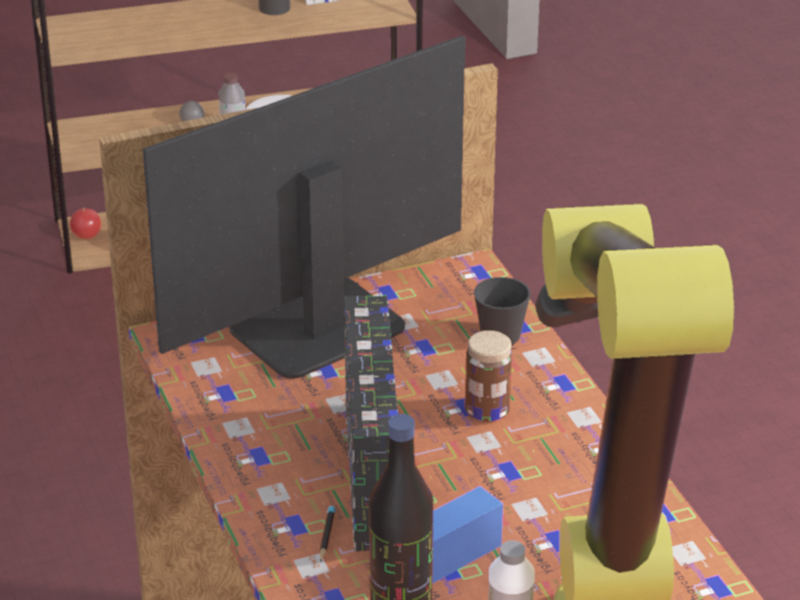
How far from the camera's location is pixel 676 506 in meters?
2.716

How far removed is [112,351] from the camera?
174.16 inches

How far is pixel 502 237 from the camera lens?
15.724ft

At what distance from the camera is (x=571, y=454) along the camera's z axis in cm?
280.5

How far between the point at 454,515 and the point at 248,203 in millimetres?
544

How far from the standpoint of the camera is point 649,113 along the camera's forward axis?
5.269 m

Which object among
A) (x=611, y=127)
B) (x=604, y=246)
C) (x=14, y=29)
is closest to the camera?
(x=604, y=246)

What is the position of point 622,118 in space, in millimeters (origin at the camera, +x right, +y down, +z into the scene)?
(562, -458, 5248)

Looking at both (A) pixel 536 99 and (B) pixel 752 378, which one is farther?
(A) pixel 536 99

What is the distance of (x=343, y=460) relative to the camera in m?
2.793

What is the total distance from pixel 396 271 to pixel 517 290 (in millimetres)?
233

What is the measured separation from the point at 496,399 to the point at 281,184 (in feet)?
1.370

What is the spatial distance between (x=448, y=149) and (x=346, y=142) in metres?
0.197

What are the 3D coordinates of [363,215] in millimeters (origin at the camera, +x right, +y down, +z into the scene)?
(-52, -121, 2987)

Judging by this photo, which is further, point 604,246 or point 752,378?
point 752,378

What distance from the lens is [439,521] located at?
2.584 meters

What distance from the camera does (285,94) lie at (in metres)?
4.802
